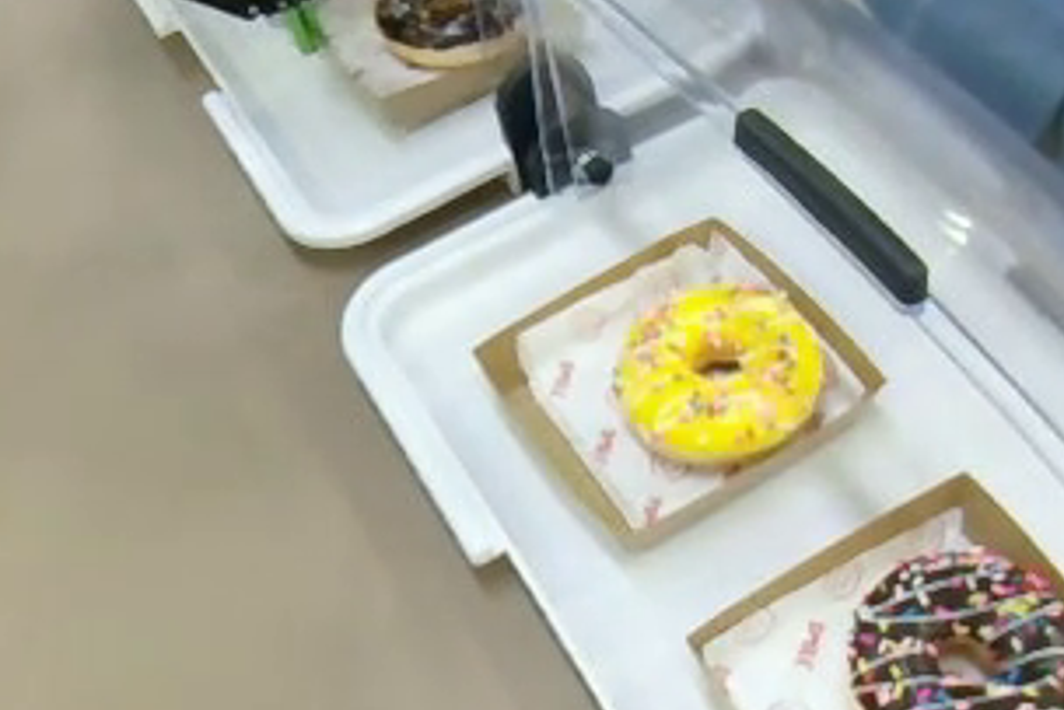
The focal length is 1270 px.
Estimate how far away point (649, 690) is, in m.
0.503
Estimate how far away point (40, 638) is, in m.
0.609
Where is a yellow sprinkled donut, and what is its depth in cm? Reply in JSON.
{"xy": [719, 375], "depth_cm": 54.1}
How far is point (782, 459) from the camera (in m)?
0.534
